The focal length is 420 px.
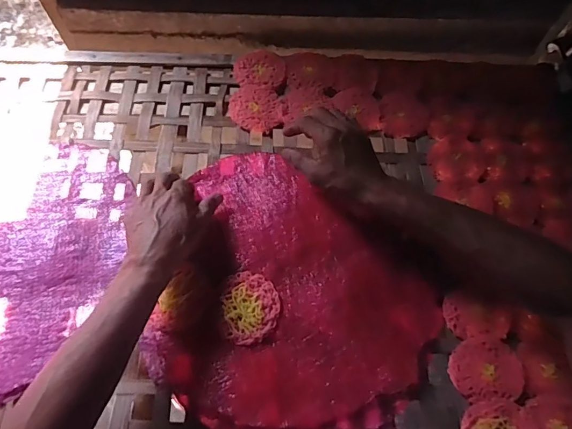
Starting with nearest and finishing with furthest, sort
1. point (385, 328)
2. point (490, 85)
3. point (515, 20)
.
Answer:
point (385, 328)
point (490, 85)
point (515, 20)

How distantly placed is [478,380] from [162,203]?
404mm

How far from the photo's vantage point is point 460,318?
1.613 ft

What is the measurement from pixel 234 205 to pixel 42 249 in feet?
0.780

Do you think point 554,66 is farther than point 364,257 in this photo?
Yes

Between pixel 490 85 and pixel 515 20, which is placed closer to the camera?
pixel 490 85

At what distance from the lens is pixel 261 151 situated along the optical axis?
597 mm

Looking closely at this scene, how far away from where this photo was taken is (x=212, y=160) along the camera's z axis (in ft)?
1.937

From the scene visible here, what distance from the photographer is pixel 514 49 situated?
2.969 ft

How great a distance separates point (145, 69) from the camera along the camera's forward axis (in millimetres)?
662

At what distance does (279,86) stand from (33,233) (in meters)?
0.388

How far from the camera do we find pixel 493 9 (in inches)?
34.35

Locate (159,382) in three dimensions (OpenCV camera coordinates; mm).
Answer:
(-139, 184, 471)

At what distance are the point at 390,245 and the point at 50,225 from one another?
0.428 m

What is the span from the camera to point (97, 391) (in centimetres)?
38.9

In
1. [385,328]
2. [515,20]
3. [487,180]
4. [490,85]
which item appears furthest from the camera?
[515,20]

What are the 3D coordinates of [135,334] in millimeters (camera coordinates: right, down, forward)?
(-149, 118, 426)

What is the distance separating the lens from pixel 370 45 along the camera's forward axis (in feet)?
3.027

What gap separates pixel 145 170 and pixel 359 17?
0.581m

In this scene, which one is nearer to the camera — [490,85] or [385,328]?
[385,328]

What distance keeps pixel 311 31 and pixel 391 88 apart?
0.321 metres

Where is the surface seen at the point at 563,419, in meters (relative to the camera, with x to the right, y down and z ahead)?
(0.301, 0.223, 0.449)

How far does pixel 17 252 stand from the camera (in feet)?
1.730
